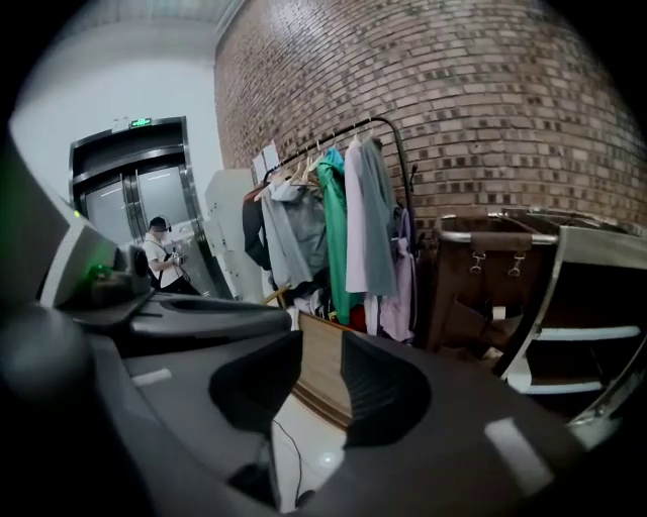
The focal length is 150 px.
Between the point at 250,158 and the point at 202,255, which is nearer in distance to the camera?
the point at 250,158

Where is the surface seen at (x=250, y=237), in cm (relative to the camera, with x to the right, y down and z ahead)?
(-50.8, -13.1, 98.3)

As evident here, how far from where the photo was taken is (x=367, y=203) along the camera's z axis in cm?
44.2

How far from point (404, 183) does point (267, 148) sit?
1.323 m

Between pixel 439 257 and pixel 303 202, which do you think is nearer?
pixel 439 257

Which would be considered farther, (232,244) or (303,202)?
(232,244)

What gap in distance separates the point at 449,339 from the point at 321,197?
105.1cm

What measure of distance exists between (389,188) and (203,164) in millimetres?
2606

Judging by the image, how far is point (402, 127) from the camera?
1.946ft

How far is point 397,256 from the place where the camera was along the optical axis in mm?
554

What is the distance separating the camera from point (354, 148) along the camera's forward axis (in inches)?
16.92

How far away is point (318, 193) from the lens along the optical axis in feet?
3.386

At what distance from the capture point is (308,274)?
0.991m

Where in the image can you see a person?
(163, 256)

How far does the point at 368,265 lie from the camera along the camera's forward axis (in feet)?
1.679

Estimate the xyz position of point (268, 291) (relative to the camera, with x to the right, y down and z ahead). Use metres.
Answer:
(-0.508, 0.316, 1.326)

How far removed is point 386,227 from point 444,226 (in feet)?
1.214

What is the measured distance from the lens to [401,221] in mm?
587
